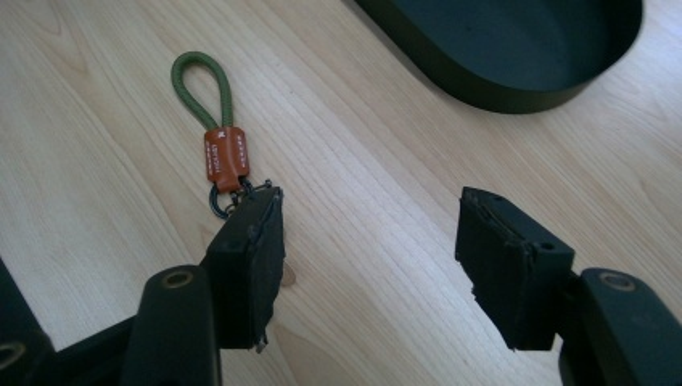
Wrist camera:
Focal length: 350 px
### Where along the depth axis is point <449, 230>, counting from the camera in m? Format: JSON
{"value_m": 0.212}

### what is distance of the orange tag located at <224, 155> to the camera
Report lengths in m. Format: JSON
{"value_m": 0.210}

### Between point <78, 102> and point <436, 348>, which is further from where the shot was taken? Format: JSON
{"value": "point <78, 102>"}

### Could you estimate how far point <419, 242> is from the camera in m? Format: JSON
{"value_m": 0.210}

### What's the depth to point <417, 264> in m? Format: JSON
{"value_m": 0.207}

